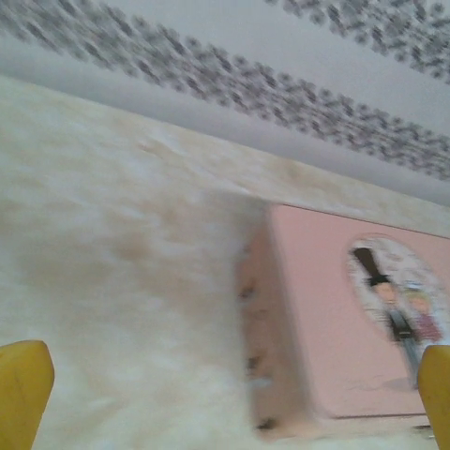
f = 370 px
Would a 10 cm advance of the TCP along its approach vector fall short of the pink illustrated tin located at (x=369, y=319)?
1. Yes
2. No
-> 1
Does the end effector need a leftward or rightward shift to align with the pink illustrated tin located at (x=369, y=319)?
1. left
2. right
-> 2
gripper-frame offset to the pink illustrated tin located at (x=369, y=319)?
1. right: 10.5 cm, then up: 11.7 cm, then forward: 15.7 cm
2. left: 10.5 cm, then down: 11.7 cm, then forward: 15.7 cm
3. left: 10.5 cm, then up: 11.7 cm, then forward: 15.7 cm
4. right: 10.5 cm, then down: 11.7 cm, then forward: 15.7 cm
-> 4
